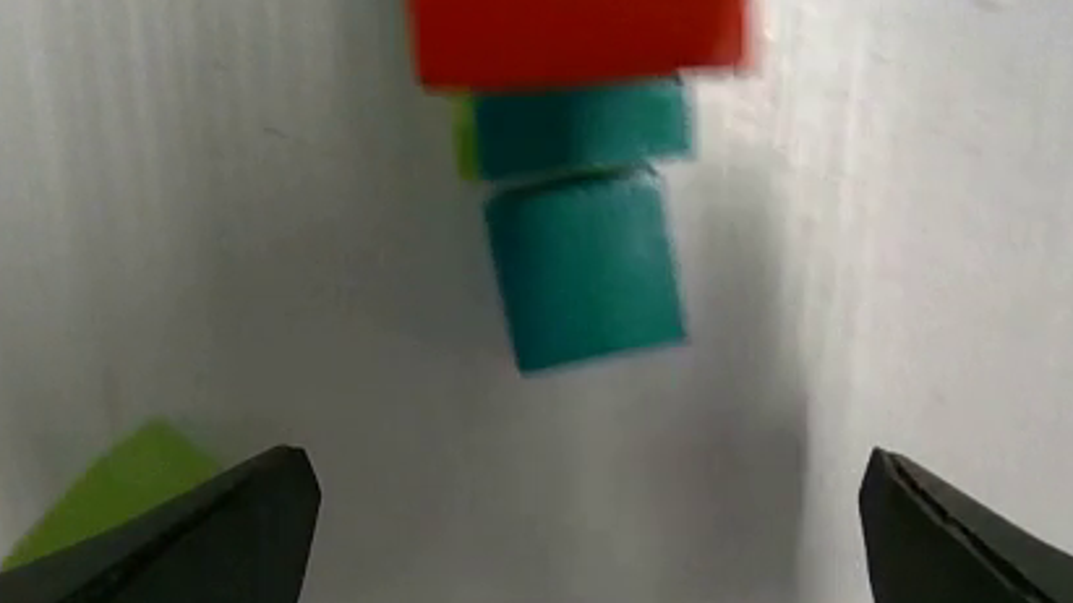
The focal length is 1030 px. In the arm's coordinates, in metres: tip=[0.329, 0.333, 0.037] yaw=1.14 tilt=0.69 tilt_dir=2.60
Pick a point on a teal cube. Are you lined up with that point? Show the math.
Teal cube: at (586, 267)
Spot straight below the gripper: (579, 433)
Error right in the picture ~ 0.000 m
Error up in the picture ~ 0.032 m
Picture right, in the arm's axes = (cos(yaw), sin(yaw)) = (cos(1.14), sin(1.14)) = (0.418, 0.909)
Picture up, in the arm's axes = (-sin(yaw), cos(yaw)) = (-0.909, 0.418)
Move = error right * picture right + error up * picture up = 0.000 * (0.418, 0.909) + 0.032 * (-0.909, 0.418) = (-0.029, 0.013) m
New position = tip + move = (0.329, 0.333) + (-0.029, 0.013) = (0.300, 0.346) m
Length of the move = sqrt((-0.029)**2 + 0.013**2) = 0.032 m
Lined up (within 0.02 m)? 0.032 >= 0.02, so no
